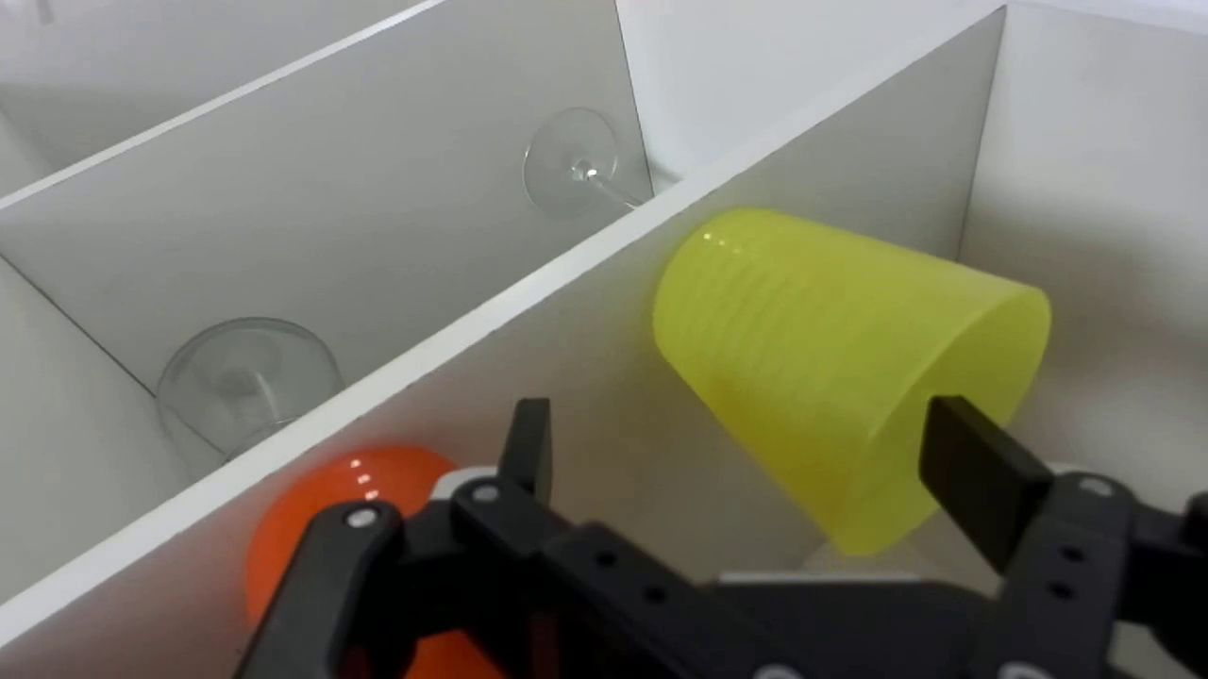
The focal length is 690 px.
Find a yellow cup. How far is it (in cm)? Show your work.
Position in the image: (824, 326)
Opposite edges: (740, 444), (929, 255)
Size in pixels = √((929 - 740)² + (444 - 255)²) = 267 px
True size ≈ 6.9 cm
Distance = focal length × true size / size in pixels = 690 × 6.9 / 267 = 17.8 cm
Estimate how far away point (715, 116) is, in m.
0.426
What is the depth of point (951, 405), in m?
0.148
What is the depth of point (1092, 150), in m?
0.242
